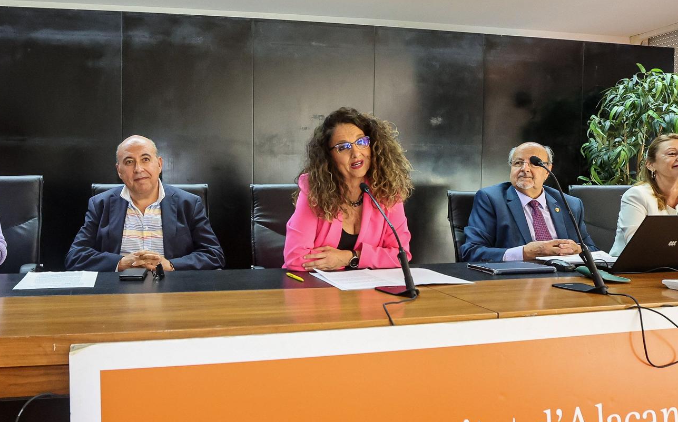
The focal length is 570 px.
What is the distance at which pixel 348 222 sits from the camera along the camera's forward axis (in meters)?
2.28

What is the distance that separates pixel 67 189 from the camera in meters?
3.69

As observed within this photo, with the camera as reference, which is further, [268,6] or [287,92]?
[268,6]

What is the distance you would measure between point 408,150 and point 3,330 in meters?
3.73

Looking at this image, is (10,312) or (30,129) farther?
(30,129)

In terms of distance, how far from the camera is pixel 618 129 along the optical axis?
470cm

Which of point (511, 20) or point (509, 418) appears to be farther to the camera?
point (511, 20)

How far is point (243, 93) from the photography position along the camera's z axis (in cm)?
405

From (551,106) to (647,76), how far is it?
738mm

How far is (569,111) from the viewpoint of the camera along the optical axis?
4.88 metres

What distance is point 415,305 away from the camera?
1.17 m

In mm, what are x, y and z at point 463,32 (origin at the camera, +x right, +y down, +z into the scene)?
(927, -1341, 4501)

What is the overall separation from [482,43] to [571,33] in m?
2.50

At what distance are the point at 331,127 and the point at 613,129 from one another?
319 cm

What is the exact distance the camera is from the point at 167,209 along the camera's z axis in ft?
8.45

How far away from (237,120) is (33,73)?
1.36m

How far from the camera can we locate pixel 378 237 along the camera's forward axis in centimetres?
224

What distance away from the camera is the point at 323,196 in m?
2.23

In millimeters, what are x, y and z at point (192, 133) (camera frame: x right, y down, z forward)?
(-1039, -543, 3954)

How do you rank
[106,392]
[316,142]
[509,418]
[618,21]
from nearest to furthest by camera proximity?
[106,392] → [509,418] → [316,142] → [618,21]

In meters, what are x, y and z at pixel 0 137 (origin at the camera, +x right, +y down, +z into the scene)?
(-2.22, -0.48, 3.58)

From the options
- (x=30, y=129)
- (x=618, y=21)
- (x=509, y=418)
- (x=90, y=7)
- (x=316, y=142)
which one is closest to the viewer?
(x=509, y=418)

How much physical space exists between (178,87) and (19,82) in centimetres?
102
